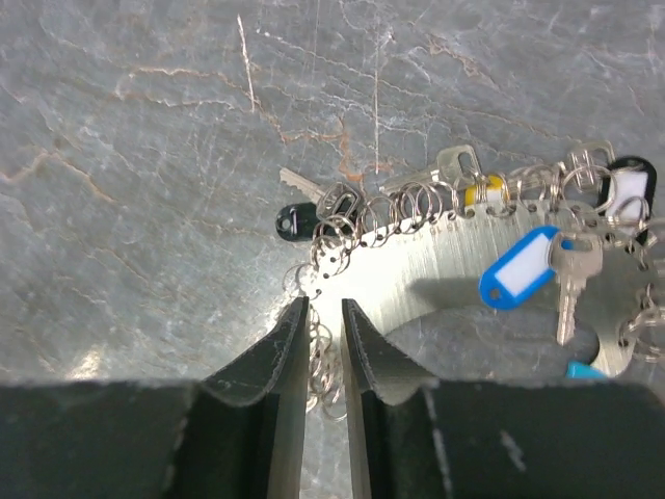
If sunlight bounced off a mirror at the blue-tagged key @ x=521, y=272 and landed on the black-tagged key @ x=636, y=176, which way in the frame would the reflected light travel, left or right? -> right
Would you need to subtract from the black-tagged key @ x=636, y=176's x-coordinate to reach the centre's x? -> yes
